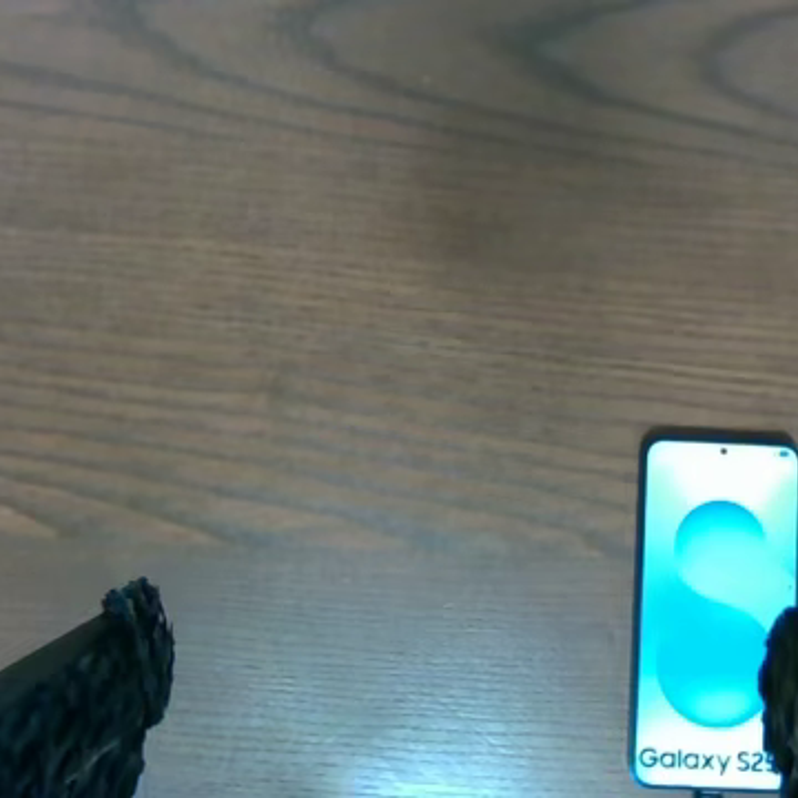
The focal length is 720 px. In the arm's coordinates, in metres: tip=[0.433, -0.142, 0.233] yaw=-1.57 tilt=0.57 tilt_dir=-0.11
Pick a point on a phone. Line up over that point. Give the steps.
Phone: pixel (712, 604)
Where the gripper would land: (428, 532)
Offset right in the image ≈ 0.129 m
Offset up in the image ≈ -0.031 m
Image right, in the arm's axes = (cos(yaw), sin(yaw)) = (cos(-1.57), sin(-1.57)) = (0.001, -1.000)
Image up, in the arm's axes = (-sin(yaw), cos(yaw)) = (1.000, 0.001)
Move = offset right * image right + offset up * image up = 0.129 * (0.001, -1.000) + (-0.031) * (1.000, 0.001) = (-0.031, -0.129) m
New position = tip + move = (0.433, -0.142) + (-0.031, -0.129) = (0.402, -0.271) m
Distance to move = sqrt((-0.031)^2 + (-0.129)^2) = 0.133 m
Lined up before moving (within 0.02 m)? 0.133 >= 0.02, so no
